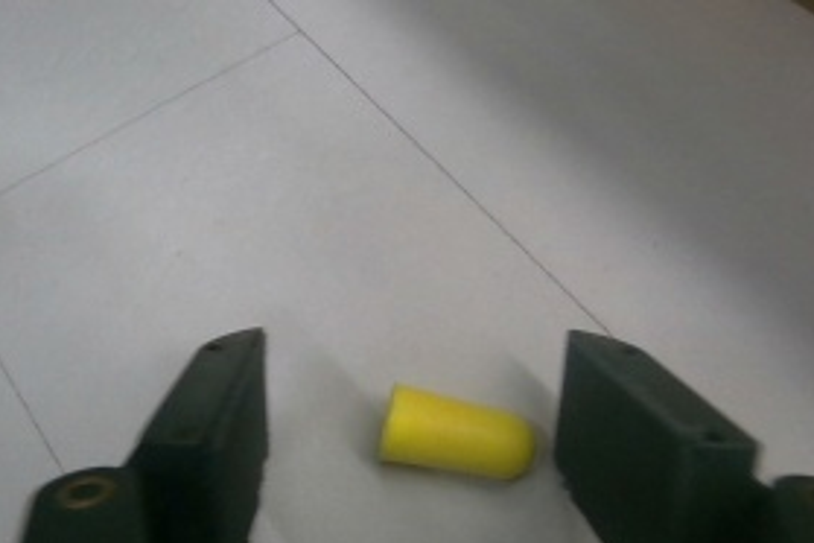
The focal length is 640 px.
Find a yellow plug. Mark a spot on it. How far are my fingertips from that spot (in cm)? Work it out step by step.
Where the fingertips would meet: pixel (408, 386), depth ≈ 11.2 cm
Yellow plug: pixel (456, 433), depth ≈ 9.9 cm
Forward = object depth − fingertip depth = 9.9 − 11.2 = -1.3 cm
Right of the fingertips ≈ 0.7 cm
Down from the fingertips ≈ 0.7 cm
Straight-line distance = √(forward² + right² + down²) = √((-1.3)² + 0.7² + 0.7²) = 1.6 cm
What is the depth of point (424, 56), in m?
0.146
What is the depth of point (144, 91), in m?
0.141
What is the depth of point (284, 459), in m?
0.110
